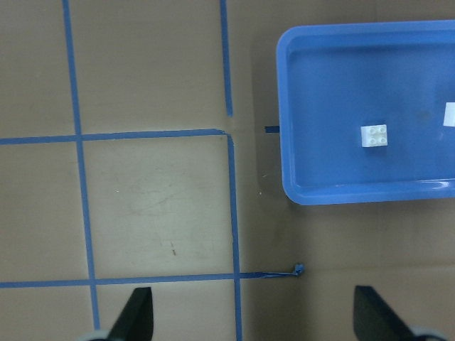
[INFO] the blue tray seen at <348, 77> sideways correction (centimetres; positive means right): 16.6
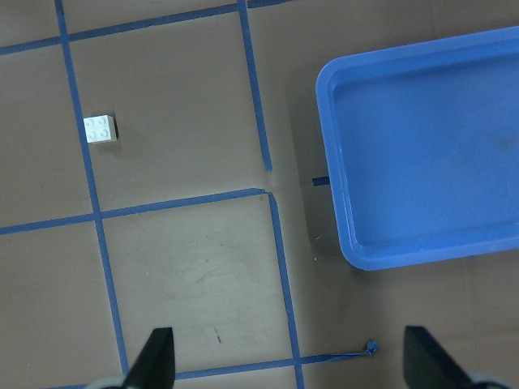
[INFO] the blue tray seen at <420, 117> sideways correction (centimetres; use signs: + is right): 19.0
